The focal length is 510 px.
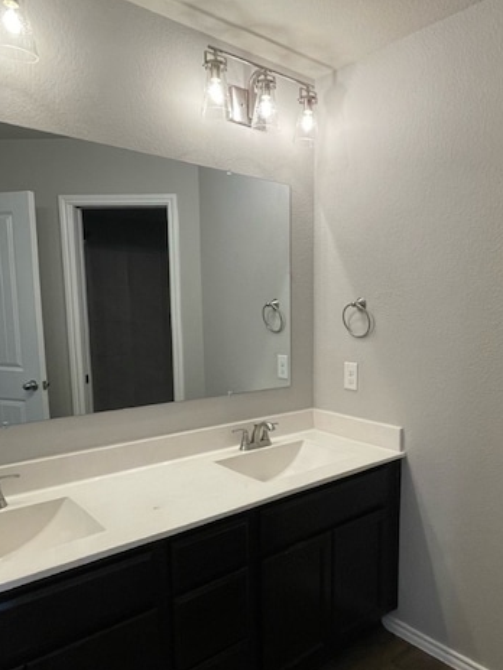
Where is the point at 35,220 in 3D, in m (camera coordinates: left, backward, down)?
(0.65, -1.72, -0.35)

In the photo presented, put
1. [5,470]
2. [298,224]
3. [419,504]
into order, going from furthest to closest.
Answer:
[298,224], [419,504], [5,470]

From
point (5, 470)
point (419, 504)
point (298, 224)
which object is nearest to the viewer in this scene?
point (5, 470)

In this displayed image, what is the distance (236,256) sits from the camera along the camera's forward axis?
2156 mm

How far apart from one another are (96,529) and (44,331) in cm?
65

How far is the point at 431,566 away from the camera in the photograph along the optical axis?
1.89m

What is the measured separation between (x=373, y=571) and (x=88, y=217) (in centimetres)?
168

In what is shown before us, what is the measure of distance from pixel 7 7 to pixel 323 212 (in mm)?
1278

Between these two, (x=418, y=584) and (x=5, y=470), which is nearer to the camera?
(x=5, y=470)

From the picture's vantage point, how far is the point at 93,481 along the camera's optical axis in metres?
1.76

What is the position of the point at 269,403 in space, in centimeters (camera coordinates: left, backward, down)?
(-10, -225, 31)

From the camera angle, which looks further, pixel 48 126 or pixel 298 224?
pixel 298 224

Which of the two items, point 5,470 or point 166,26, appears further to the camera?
point 166,26

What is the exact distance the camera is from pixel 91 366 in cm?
180

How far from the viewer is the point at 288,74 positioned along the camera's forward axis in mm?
2218

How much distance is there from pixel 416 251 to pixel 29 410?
145cm

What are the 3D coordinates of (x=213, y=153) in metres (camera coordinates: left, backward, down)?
(0.13, -2.08, -0.70)

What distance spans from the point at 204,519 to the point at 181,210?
114cm

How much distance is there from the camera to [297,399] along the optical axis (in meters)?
2.33

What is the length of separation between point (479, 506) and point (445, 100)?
4.82ft

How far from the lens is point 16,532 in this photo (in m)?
1.53

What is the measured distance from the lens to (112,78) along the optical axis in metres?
1.84

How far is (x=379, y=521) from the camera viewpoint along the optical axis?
192 centimetres
